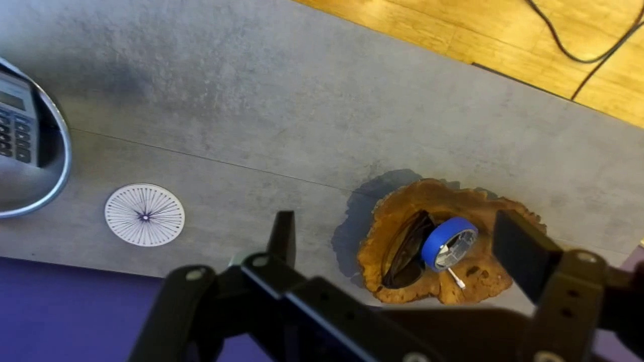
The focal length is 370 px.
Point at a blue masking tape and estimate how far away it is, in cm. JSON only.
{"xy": [457, 228], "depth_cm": 55.6}
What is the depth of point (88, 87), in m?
0.443
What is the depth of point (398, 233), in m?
0.590
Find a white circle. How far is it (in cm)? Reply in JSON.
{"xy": [144, 209], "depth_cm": 52.1}
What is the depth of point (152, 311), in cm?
9.3
